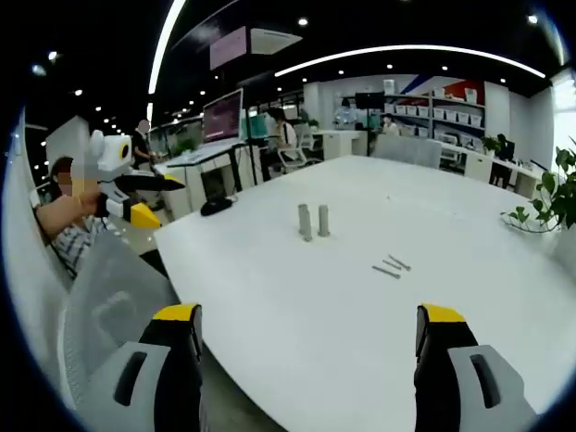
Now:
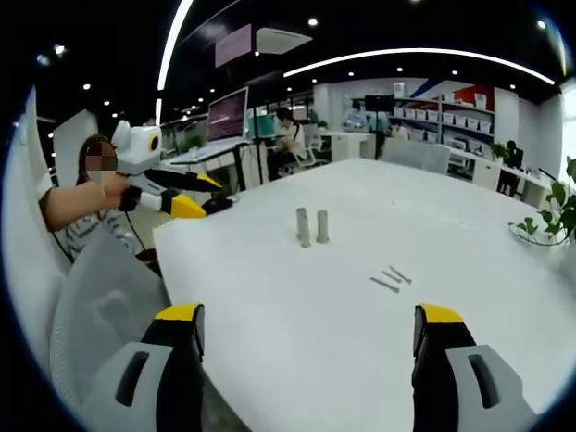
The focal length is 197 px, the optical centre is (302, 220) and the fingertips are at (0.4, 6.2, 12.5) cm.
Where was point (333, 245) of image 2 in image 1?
[334, 238]
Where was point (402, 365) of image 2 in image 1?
[403, 358]
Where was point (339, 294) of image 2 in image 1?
[343, 284]
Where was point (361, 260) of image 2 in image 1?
[361, 252]
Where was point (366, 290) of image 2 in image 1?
[367, 281]
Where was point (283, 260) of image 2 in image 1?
[287, 254]
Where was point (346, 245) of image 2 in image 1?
[347, 238]
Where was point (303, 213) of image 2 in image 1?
[304, 209]
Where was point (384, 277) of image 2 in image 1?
[385, 265]
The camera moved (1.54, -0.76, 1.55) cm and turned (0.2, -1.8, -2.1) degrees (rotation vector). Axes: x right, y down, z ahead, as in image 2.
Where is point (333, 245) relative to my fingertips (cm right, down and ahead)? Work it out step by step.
Match in image 1: (334, 238)
Lens distortion: small
With the camera's turn undone = (334, 238) rotated by (-0.2, 1.8, 2.1) degrees = (340, 240)
Parallax in x = 340 − 333 = 7 px, too small to triangulate
Depth ≈ 38.1 cm
Right of the camera = (x − centre x) × depth / focal length = (333 − 302) × 38.1 / 197 = 6.0 cm
Down from the camera = (y − centre y) × depth / focal length = (245 − 220) × 38.1 / 197 = 4.8 cm
Offset = (right, down, depth) − fingertips = (6.0, 4.8, 38.1) − (0.4, 6.2, 12.5) = (5.6, -1.4, 25.6) cm
Would closing now pinch that exact spot? no
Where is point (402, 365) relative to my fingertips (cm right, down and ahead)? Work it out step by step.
Match in image 1: (403, 358)
Lens distortion: too large to triangulate
Depth ≈ 15.5 cm
Right of the camera ≈ 11.2 cm
Down from the camera ≈ 16.4 cm
Offset = (right, down, depth) − fingertips = (11.2, 16.4, 15.5) − (0.4, 6.2, 12.5) = (10.8, 10.2, 3.0) cm
Would closing now pinch that exact spot? no
